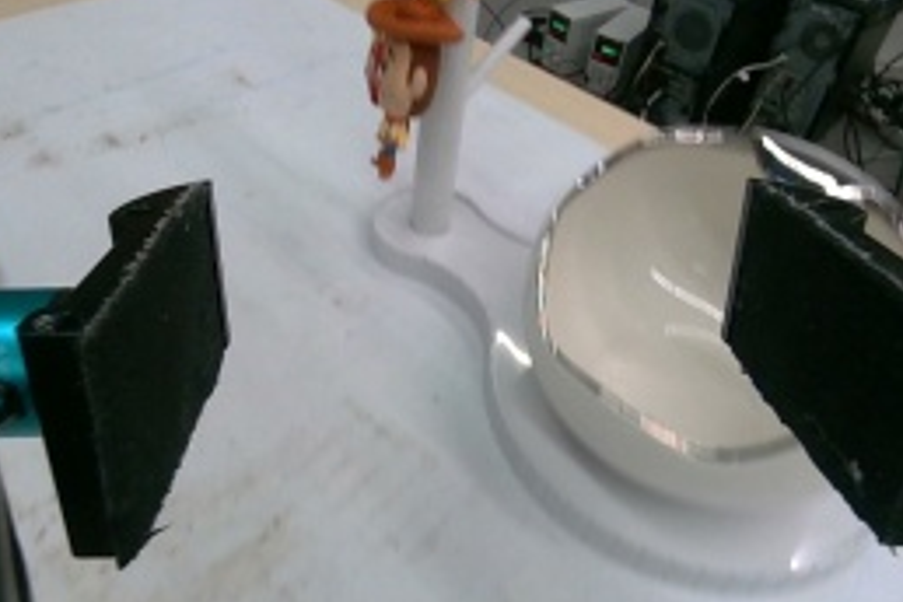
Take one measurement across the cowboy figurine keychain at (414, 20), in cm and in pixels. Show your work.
Actual span: about 3.5 cm
Edge pixels: (373, 7), (459, 36)
Apparent span = sqrt((459 - 373)^2 + (36 - 7)^2) = 91 px
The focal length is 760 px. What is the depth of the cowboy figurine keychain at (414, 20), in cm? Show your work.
Depth = focal length * actual span / apparent span = 760 * 3.5 / 91 = 29.2 cm
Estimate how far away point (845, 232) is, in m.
0.096
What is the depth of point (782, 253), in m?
0.107
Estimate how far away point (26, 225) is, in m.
0.379
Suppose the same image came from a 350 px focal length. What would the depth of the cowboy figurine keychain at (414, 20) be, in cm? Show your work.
Depth = focal length * actual span / apparent span = 350 * 3.5 / 91 = 13.5 cm
